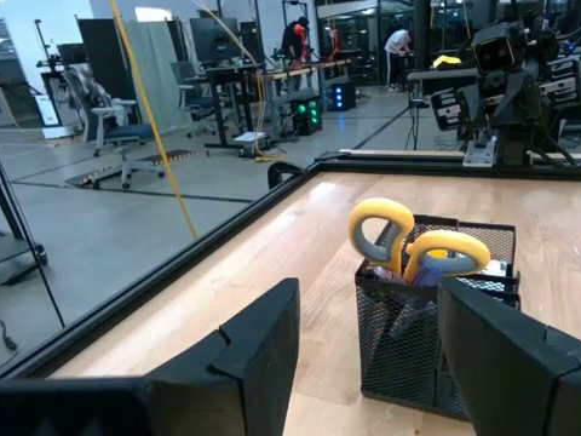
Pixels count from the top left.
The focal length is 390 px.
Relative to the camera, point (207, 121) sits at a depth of 19.3 feet.
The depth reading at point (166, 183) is 13.0 feet.
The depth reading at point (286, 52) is 16.4 feet.
